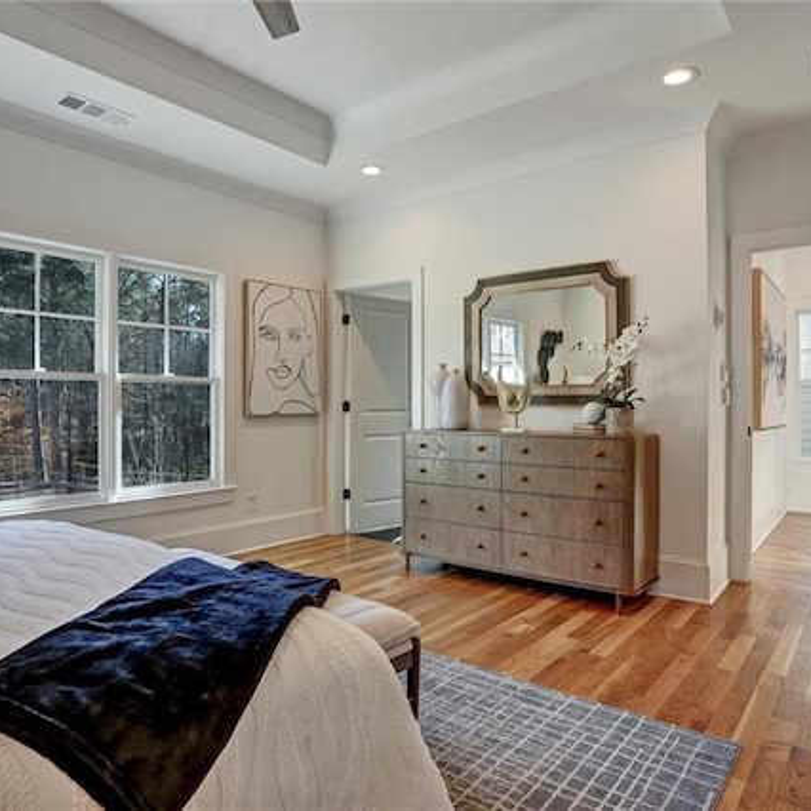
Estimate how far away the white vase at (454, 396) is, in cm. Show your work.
Edges: (454, 369), (454, 430)
Real size ~ 40.2 cm
Size in pixels = 430 - 369 = 61 px
Focal length ~ 630 px
Distance from the camera = focal length * real size / size in pixels = 630 * 40.2 / 61 = 415.2 cm
